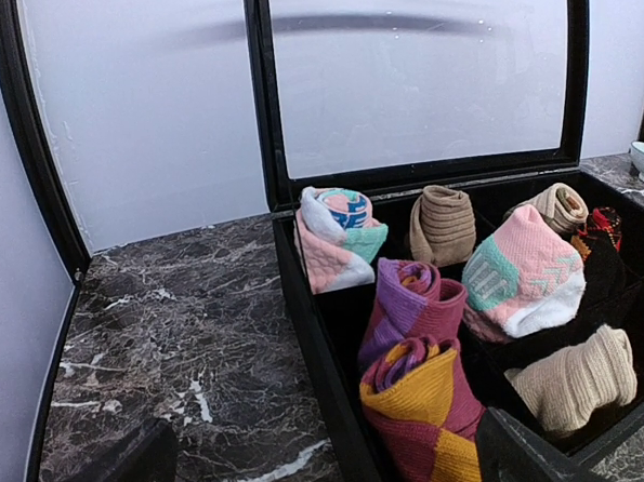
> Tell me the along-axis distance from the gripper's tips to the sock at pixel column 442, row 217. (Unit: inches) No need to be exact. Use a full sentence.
The along-axis distance from the fingertips to the sock at pixel column 442, row 217 works out to 8 in.
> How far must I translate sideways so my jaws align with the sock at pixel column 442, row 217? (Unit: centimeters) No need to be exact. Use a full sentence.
Taken left-right from the claw, the sock at pixel column 442, row 217 is located 9 cm right.
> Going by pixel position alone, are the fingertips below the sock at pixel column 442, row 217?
Yes.
